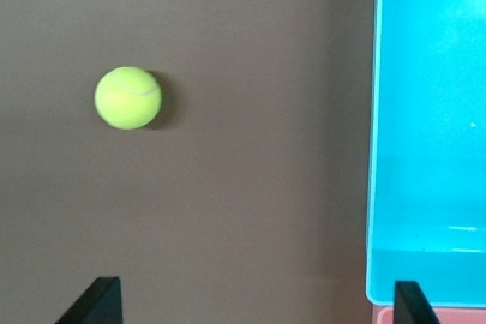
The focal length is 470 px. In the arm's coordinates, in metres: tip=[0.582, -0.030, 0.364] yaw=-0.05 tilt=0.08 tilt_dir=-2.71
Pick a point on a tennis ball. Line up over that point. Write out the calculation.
Tennis ball: pixel (127, 97)
Where the gripper would land: (301, 125)
Offset right in the image ~ -0.176 m
Offset up in the image ~ 0.039 m
Image right, in the arm's axes = (cos(yaw), sin(yaw)) = (cos(-0.05), sin(-0.05)) = (0.999, -0.050)
Image up, in the arm's axes = (-sin(yaw), cos(yaw)) = (0.050, 0.999)
Move = offset right * image right + offset up * image up = -0.176 * (0.999, -0.050) + 0.039 * (0.050, 0.999) = (-0.174, 0.048) m
Goal = tip + move = (0.582, -0.030) + (-0.174, 0.048) = (0.408, 0.018) m
Distance to move = sqrt((-0.174)**2 + 0.048**2) = 0.180 m
Already lined up (within 0.02 m)? 0.180 >= 0.02, so no
